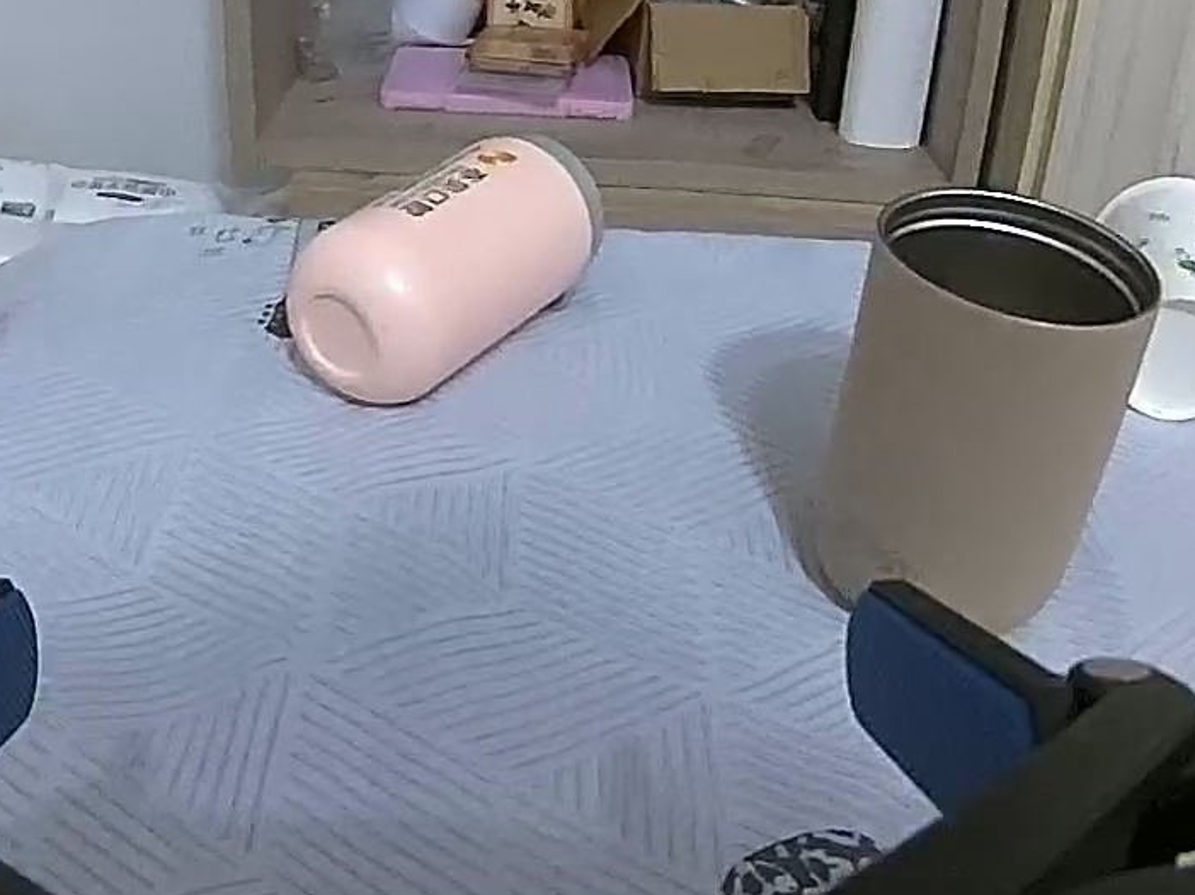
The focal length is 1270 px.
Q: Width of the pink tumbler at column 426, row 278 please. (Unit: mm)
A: About 60 millimeters, judging by the image.
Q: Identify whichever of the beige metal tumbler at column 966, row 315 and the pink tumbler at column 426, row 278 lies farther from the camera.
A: It's the pink tumbler.
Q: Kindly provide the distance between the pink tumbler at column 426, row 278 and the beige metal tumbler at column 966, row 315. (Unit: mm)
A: 171 millimeters
